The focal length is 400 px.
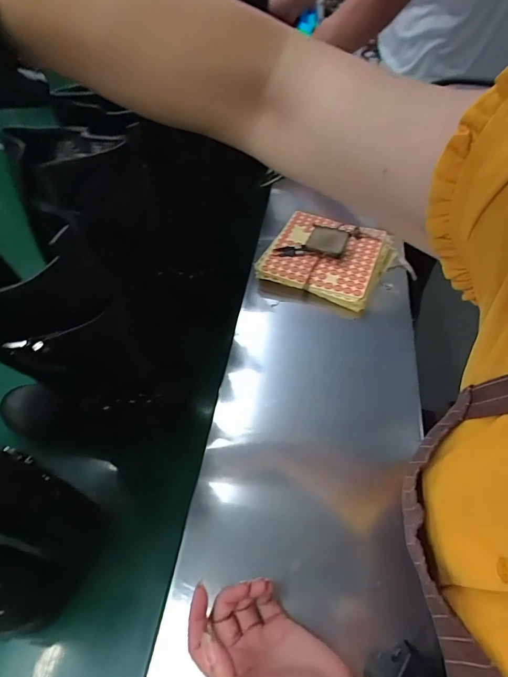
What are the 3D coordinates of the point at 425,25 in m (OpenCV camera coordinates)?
(0.388, -0.707, 0.900)

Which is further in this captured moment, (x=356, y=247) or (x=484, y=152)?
(x=356, y=247)

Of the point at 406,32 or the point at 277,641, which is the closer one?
the point at 277,641

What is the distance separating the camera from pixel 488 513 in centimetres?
25.0

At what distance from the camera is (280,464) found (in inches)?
31.67

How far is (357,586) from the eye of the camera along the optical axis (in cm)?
80.8

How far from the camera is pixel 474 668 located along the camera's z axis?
0.237 meters

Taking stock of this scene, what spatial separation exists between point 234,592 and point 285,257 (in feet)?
1.469

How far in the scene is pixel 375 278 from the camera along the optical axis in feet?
1.993

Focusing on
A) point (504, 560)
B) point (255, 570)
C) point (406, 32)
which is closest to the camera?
point (504, 560)

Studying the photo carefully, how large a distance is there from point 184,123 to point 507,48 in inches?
37.50

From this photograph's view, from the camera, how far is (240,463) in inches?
31.72

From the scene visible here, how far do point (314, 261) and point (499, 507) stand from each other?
0.434 meters

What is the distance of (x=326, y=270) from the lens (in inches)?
23.79

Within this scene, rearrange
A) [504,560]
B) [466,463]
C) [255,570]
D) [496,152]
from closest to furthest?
[496,152]
[504,560]
[466,463]
[255,570]

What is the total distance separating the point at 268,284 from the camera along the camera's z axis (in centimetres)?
61.3

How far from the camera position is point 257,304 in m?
0.934

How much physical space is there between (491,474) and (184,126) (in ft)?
1.054

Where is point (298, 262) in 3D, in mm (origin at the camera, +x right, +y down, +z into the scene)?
(69, -118, 613)

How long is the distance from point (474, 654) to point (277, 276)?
469 mm

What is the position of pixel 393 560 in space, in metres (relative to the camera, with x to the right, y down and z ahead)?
(0.163, 0.260, 0.466)

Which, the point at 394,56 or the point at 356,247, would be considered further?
the point at 394,56

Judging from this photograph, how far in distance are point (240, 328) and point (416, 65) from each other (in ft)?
2.455
